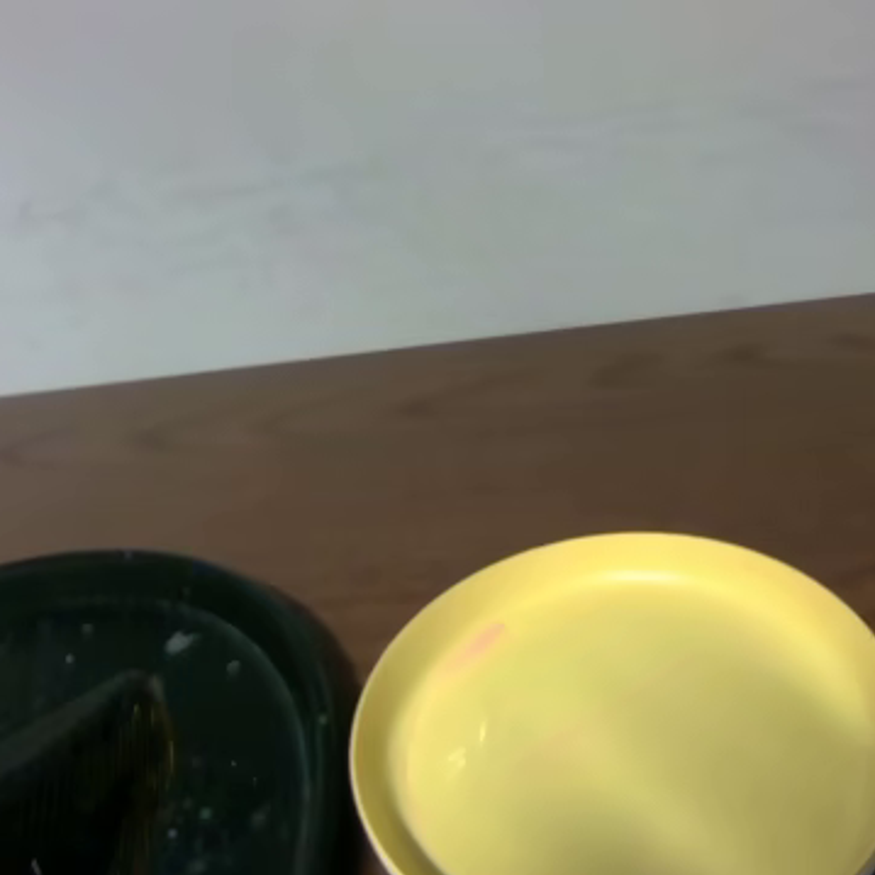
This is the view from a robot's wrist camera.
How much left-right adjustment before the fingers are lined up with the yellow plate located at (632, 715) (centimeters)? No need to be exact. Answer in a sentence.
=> In the left-right direction, the yellow plate located at (632, 715) is displaced from the claw by 3 centimetres to the right.
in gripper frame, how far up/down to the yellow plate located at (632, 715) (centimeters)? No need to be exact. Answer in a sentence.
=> The up/down offset of the yellow plate located at (632, 715) from the tool axis, in the gripper's frame, is 14 centimetres down.
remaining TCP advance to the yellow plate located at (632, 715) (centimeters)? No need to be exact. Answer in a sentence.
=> Along the gripper's pointing direction, the yellow plate located at (632, 715) lies ahead of the fingertips by 15 centimetres.
